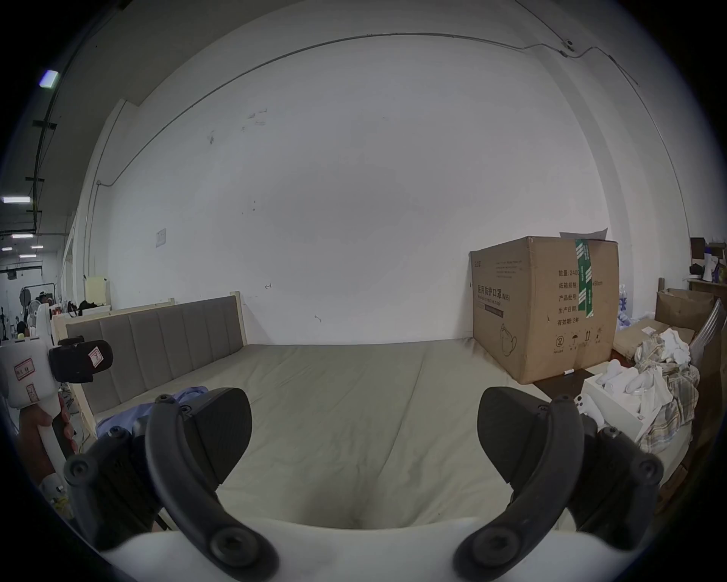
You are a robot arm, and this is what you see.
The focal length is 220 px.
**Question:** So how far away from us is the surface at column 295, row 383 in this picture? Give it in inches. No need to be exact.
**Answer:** about 31 in

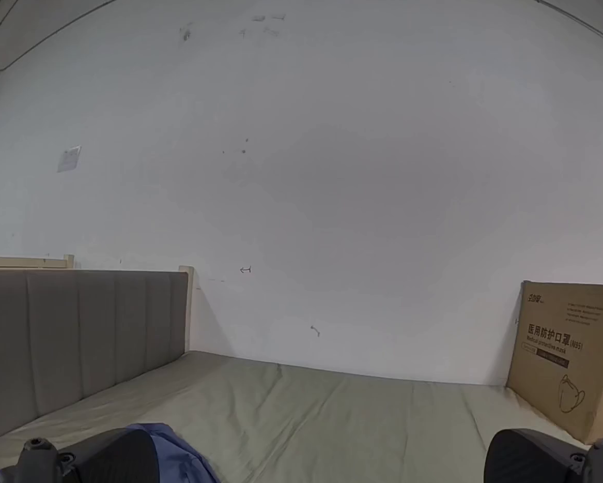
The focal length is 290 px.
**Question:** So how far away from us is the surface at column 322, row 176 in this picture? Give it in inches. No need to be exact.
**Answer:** about 51 in

